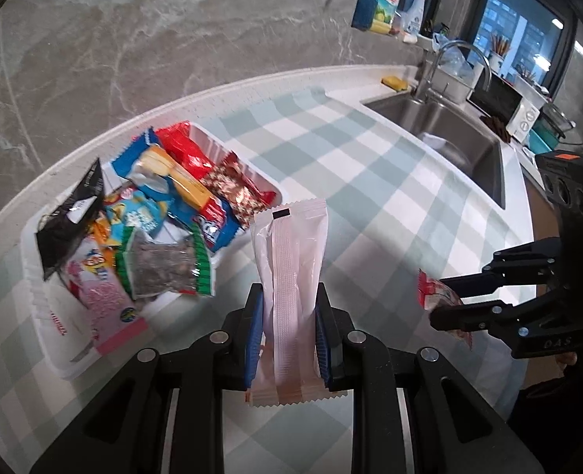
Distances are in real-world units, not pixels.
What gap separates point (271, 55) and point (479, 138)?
96.2cm

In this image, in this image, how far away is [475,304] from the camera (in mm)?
118

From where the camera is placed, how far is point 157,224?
0.603 feet

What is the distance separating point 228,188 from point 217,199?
0.062 ft

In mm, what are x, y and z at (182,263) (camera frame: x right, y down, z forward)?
(-75, 19, 156)

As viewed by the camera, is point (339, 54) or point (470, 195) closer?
point (470, 195)

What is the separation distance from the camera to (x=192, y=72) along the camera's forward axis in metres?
0.246

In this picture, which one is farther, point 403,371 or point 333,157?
point 333,157

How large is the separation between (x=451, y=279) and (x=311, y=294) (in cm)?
12.7

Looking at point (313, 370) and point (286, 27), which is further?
point (286, 27)

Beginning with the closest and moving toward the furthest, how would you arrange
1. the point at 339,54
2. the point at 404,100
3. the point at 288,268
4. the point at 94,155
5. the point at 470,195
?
1. the point at 288,268
2. the point at 94,155
3. the point at 470,195
4. the point at 339,54
5. the point at 404,100

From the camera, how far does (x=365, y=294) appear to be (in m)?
0.213

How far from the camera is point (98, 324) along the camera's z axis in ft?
0.391

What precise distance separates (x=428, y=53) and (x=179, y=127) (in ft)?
3.844

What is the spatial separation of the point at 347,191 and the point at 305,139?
111mm

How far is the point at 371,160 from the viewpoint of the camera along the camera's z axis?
0.338m

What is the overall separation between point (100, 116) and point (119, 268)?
0.629 feet

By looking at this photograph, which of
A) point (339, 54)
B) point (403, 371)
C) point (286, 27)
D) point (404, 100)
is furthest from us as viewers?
point (404, 100)

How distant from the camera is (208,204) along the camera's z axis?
7.89 inches

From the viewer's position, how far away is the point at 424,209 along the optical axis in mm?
298

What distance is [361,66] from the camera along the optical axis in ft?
1.699

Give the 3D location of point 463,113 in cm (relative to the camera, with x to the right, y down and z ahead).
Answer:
(74.9, -52.6, 75.8)

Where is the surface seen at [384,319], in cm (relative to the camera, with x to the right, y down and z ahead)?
(8.5, 7.5, 20.1)
